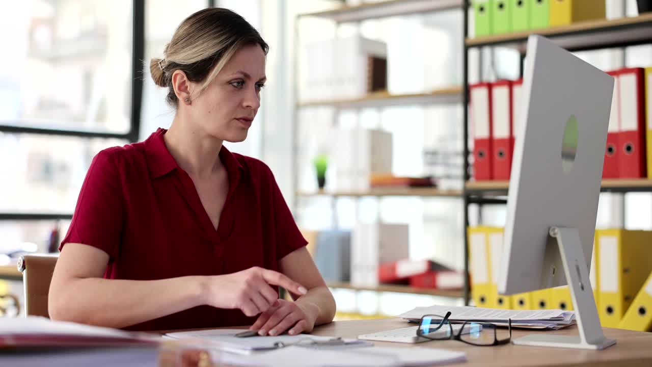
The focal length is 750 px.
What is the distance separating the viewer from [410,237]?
3.83 meters

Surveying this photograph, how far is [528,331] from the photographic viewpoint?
56.0 inches

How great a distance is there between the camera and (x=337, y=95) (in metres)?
3.85

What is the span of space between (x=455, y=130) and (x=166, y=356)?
10.6 feet

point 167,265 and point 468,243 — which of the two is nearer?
point 167,265

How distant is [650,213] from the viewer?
10.5 ft

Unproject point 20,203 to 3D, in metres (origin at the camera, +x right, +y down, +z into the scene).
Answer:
(-1.40, 0.09, 3.43)

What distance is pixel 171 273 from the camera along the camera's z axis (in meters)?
1.62

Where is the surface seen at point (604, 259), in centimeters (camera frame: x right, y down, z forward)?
(98, 26, 261)

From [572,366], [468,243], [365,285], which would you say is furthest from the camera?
[365,285]

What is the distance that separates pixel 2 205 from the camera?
11.0 ft

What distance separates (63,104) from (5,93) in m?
0.28

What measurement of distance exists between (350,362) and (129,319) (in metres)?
0.57

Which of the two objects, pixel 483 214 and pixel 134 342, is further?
pixel 483 214

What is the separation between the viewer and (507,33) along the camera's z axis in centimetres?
299

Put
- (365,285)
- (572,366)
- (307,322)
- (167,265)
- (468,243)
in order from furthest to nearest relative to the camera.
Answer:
(365,285) → (468,243) → (167,265) → (307,322) → (572,366)

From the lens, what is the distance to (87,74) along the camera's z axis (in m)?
3.67

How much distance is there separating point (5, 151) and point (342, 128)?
1567mm

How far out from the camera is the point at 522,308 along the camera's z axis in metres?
2.90

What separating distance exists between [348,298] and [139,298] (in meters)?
2.85

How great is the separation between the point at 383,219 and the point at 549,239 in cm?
282

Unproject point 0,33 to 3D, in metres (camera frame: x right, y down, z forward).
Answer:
(-1.47, -0.67, 3.37)

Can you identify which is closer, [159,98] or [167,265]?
[167,265]
